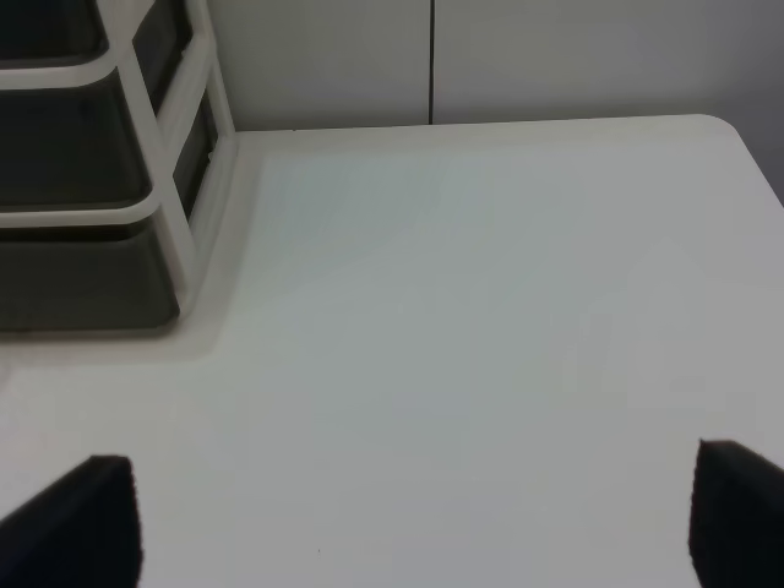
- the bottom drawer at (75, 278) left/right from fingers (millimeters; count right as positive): -184
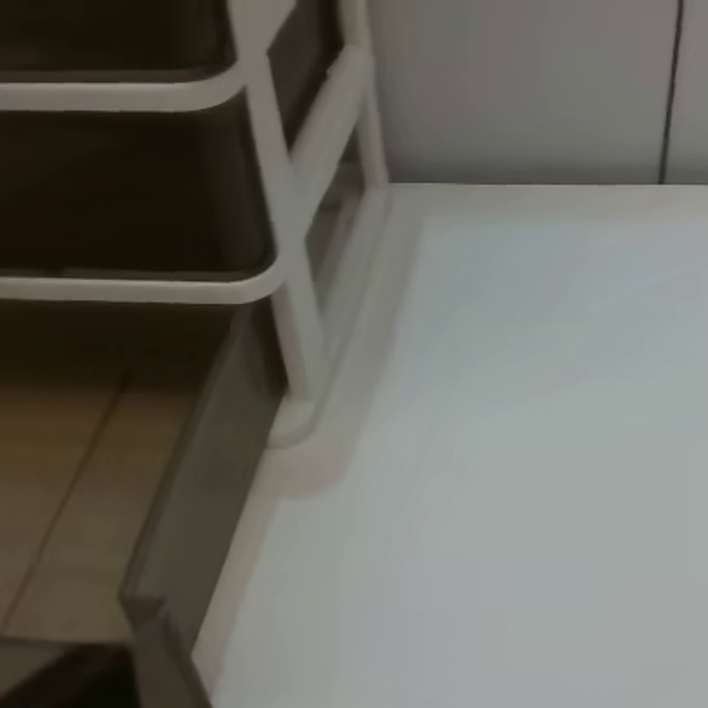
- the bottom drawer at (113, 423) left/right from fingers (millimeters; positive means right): -180
